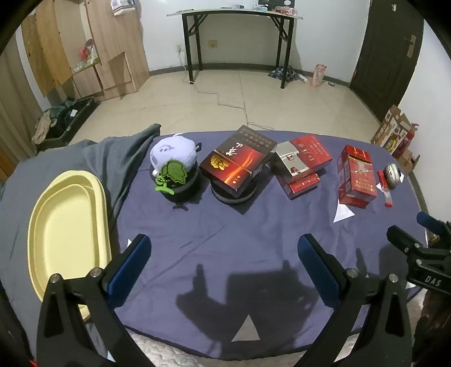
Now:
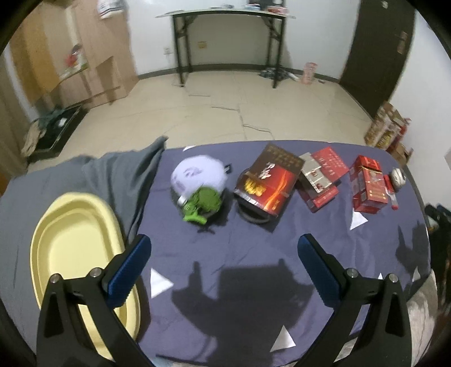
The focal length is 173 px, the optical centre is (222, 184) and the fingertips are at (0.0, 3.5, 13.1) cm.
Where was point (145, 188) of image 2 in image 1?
[132, 167]
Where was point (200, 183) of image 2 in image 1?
[170, 157]
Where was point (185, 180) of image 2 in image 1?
[158, 154]
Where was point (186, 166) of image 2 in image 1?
[162, 143]
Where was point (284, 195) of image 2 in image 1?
[248, 171]
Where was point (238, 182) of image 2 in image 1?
[205, 158]
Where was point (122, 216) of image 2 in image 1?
[111, 192]
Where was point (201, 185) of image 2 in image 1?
[170, 159]
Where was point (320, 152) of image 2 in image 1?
[300, 138]
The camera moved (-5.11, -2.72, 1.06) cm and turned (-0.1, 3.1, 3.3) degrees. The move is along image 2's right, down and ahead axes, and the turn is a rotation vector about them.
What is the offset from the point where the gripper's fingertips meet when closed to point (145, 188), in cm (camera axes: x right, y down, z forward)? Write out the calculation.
Same point in image 1: (132, 167)
Lens distortion: too large to triangulate
Estimated depth ≈ 25.8 cm
Right of the camera ≈ -12.5 cm
Down from the camera ≈ 0.6 cm
From the fingertips = (right, down, depth) − fingertips = (-12.5, 0.6, 25.8) − (0.0, 3.5, 13.1) = (-12.5, -2.9, 12.7) cm
Between the fingers? no
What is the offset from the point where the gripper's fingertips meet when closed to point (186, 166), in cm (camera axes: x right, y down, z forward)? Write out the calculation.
Same point in image 1: (162, 143)
Lens distortion: too large to triangulate
Estimated depth ≈ 19.5 cm
Right of the camera ≈ -4.2 cm
Down from the camera ≈ -2.1 cm
From the fingertips = (right, down, depth) − fingertips = (-4.2, -2.1, 19.5) − (0.0, 3.5, 13.1) = (-4.2, -5.6, 6.4) cm
Between the fingers? no
